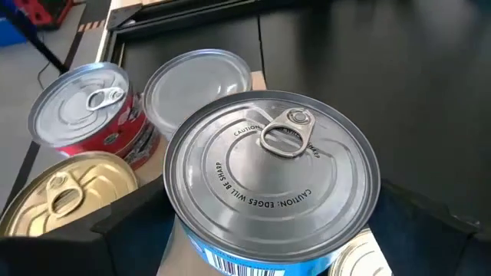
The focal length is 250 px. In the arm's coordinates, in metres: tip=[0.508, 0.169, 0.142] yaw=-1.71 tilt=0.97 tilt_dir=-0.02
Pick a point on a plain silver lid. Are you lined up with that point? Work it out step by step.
Plain silver lid: pixel (195, 80)
Where the gripper would land, going straight down: (270, 183)
Error right in the picture: about -0.058 m
Error up in the picture: about 0.106 m
Picture right, in the arm's axes = (cos(yaw), sin(yaw)) = (cos(-1.71), sin(-1.71)) = (-0.139, -0.990)
Picture up, in the arm's axes = (-sin(yaw), cos(yaw)) = (0.990, -0.139)
Move = error right * picture right + error up * picture up = -0.058 * (-0.139, -0.990) + 0.106 * (0.990, -0.139) = (0.113, 0.043) m
Goal = tip + move = (0.508, 0.169) + (0.113, 0.043) = (0.621, 0.212) m
Length of the move = sqrt(0.113^2 + 0.043^2) = 0.121 m
Lined up (within 0.02 m)? 0.121 >= 0.02, so no
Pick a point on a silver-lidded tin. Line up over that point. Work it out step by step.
Silver-lidded tin: pixel (273, 176)
Where the gripper would land, going straight down: (270, 183)
Error right in the picture: about 0.003 m
Error up in the picture: about -0.006 m (measured parallel to the ground, though from here the point appears above the landing spot)
Picture right, in the arm's axes = (cos(yaw), sin(yaw)) = (cos(-1.71), sin(-1.71)) = (-0.139, -0.990)
Picture up, in the arm's axes = (-sin(yaw), cos(yaw)) = (0.990, -0.139)
Move = error right * picture right + error up * picture up = 0.003 * (-0.139, -0.990) + (-0.006) * (0.990, -0.139) = (-0.006, -0.002) m
Goal = tip + move = (0.508, 0.169) + (-0.006, -0.002) = (0.502, 0.167) m
Length of the move = sqrt((-0.006)^2 + (-0.002)^2) = 0.006 m
Lined up to begin with (within 0.02 m)? 0.006 < 0.02, so yes
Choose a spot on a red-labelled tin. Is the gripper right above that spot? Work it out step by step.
Red-labelled tin: pixel (80, 103)
Where the gripper would land, going straight down: (270, 183)
Error right in the picture: about -0.156 m
Error up in the picture: about 0.094 m
Picture right, in the arm's axes = (cos(yaw), sin(yaw)) = (cos(-1.71), sin(-1.71)) = (-0.139, -0.990)
Picture up, in the arm's axes = (-sin(yaw), cos(yaw)) = (0.990, -0.139)
Move = error right * picture right + error up * picture up = -0.156 * (-0.139, -0.990) + 0.094 * (0.990, -0.139) = (0.115, 0.141) m
Goal = tip + move = (0.508, 0.169) + (0.115, 0.141) = (0.623, 0.310) m
Length of the move = sqrt(0.115^2 + 0.141^2) = 0.182 m
Lined up (within 0.02 m)? 0.182 >= 0.02, so no
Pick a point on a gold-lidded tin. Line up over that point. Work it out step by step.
Gold-lidded tin: pixel (62, 200)
Where the gripper would land, going straight down: (270, 183)
Error right in the picture: about -0.140 m
Error up in the picture: about 0.013 m (measured parallel to the ground, though from here the point appears below the landing spot)
Picture right, in the arm's axes = (cos(yaw), sin(yaw)) = (cos(-1.71), sin(-1.71)) = (-0.139, -0.990)
Picture up, in the arm's axes = (-sin(yaw), cos(yaw)) = (0.990, -0.139)
Move = error right * picture right + error up * picture up = -0.140 * (-0.139, -0.990) + 0.013 * (0.990, -0.139) = (0.032, 0.137) m
Goal = tip + move = (0.508, 0.169) + (0.032, 0.137) = (0.540, 0.306) m
Length of the move = sqrt(0.032^2 + 0.137^2) = 0.141 m
Lined up to begin with (within 0.02 m)? 0.141 >= 0.02, so no
